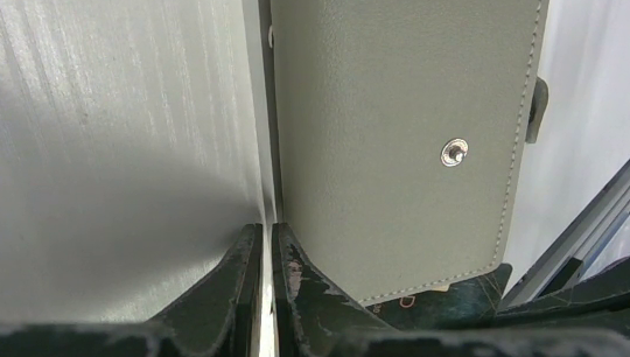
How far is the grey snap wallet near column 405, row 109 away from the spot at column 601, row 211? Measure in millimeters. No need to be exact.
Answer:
456
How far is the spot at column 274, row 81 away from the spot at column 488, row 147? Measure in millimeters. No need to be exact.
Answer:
68
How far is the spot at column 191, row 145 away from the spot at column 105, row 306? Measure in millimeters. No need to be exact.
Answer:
44
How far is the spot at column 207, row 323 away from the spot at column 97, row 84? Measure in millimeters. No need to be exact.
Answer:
55
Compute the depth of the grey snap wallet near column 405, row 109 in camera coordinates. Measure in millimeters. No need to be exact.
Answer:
137
